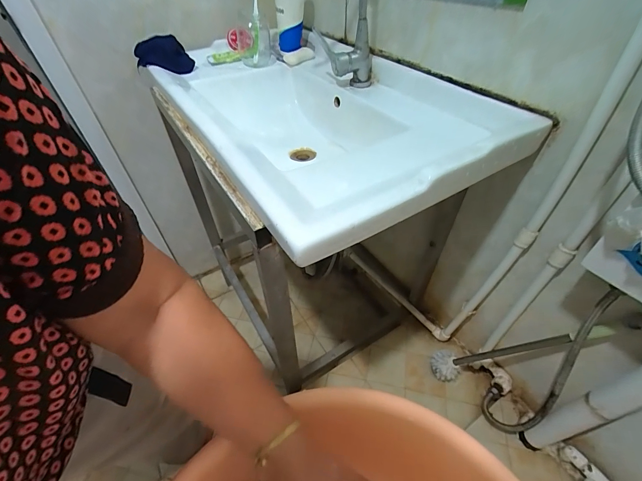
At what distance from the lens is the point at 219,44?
31.62 inches

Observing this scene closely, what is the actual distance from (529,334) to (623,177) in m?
0.386

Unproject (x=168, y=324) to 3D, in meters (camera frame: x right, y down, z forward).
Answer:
(-0.124, 0.069, 0.246)

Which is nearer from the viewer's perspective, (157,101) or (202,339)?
(202,339)

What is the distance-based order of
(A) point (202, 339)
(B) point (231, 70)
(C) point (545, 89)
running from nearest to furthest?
(A) point (202, 339) < (C) point (545, 89) < (B) point (231, 70)

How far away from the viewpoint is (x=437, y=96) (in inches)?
22.95

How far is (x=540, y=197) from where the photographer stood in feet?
1.789

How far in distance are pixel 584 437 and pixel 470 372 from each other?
0.248 meters

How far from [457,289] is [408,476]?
0.542m

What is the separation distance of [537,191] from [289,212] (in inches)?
18.61

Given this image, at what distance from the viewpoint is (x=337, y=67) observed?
0.634 meters

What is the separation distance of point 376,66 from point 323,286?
870 mm

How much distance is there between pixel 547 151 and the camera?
19.95 inches

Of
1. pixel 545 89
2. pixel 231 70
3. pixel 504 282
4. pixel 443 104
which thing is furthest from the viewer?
pixel 231 70

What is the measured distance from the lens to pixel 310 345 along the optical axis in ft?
3.747

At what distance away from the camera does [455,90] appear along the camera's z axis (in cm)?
56.2

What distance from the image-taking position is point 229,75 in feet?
2.510

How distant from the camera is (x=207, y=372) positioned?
9.93 inches

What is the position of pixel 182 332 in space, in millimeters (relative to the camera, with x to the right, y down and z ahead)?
(-114, 76, 249)

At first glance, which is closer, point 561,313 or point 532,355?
point 561,313

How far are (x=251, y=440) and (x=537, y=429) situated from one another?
72.2 cm

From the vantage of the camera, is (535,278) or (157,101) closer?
(535,278)

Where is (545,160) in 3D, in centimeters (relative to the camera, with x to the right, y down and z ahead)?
(38.3, -13.6, 51.6)
